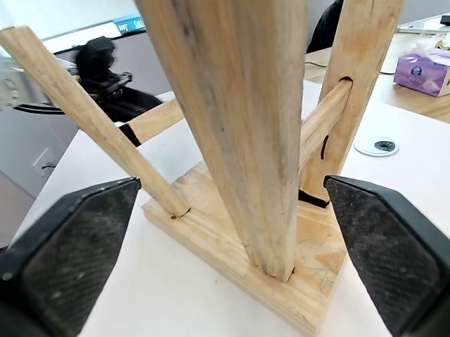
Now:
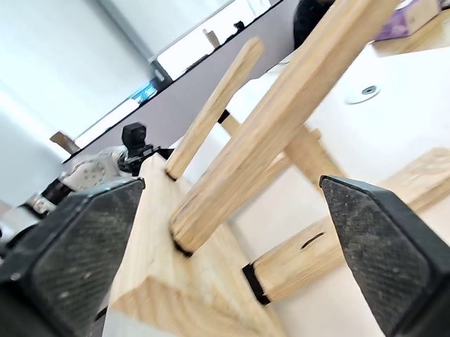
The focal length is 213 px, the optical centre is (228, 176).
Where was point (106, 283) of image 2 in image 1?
on the gripper
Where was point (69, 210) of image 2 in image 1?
on the gripper
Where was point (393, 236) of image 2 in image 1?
on the gripper
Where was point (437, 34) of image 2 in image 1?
out of view
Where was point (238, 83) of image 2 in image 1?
hidden
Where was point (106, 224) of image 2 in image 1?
on the gripper
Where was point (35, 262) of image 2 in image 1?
on the gripper
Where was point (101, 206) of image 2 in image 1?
on the gripper
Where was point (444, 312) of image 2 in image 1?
on the gripper
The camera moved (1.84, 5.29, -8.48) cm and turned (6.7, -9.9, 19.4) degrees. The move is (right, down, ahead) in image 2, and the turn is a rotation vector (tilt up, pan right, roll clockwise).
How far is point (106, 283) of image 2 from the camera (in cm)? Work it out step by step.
Same point in image 1: it moves with the camera, so can't triangulate
Estimated depth: about 7.3 cm
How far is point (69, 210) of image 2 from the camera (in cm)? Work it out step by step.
Same point in image 1: it moves with the camera, so can't triangulate
Estimated depth: about 6.1 cm
